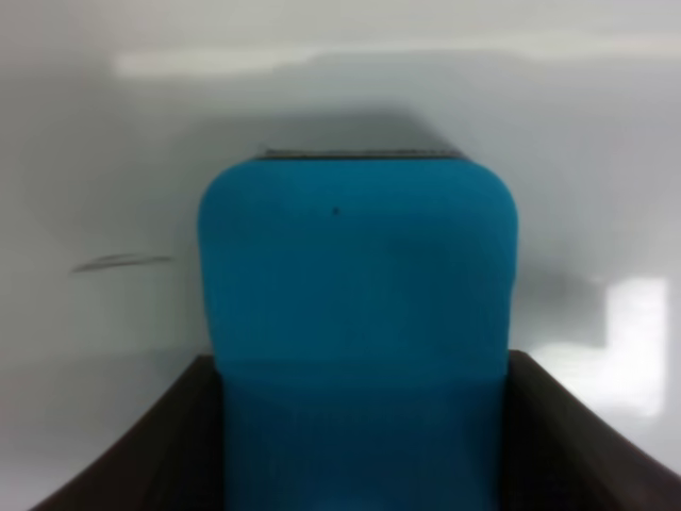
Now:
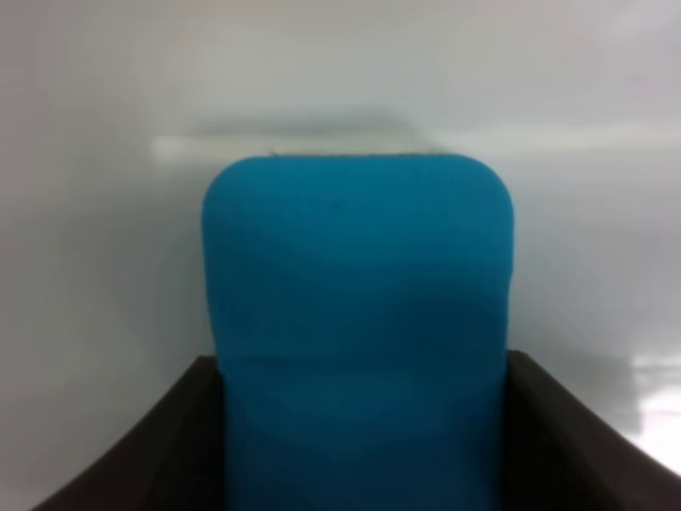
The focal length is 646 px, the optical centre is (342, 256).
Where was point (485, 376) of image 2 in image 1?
moved
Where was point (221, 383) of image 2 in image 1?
moved
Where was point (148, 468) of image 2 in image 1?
on the gripper
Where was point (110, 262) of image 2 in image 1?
out of view
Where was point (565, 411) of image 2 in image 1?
on the gripper
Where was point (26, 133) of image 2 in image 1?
out of view
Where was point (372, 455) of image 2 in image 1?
out of view
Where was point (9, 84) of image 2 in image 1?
out of view
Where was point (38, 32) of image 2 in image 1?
out of view
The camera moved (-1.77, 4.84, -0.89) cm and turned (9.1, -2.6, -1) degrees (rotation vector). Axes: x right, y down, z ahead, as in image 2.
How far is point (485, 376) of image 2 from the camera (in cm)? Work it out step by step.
Same point in image 1: it moved, so can't triangulate
Depth ≈ 12.1 cm
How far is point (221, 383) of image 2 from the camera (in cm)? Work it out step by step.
Same point in image 1: it moved, so can't triangulate
Depth ≈ 12.2 cm
